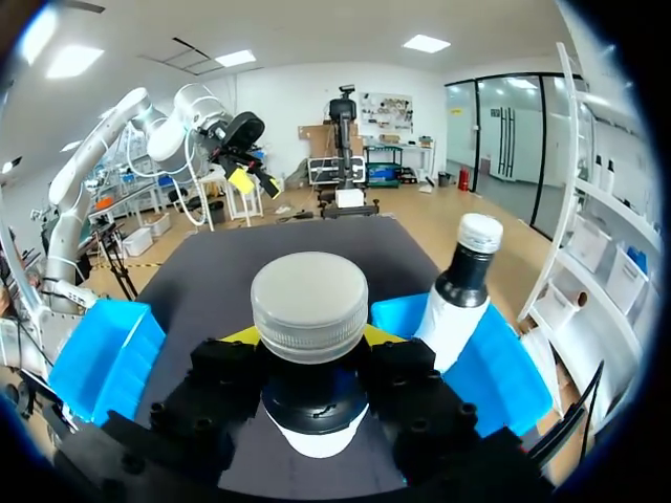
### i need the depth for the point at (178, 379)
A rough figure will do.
224 millimeters

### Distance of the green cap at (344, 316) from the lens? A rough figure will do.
This image doesn't seem to have a green cap in it.

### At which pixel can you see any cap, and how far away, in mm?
(310, 304), 74 millimeters

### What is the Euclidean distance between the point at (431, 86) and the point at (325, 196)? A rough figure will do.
3578 millimeters

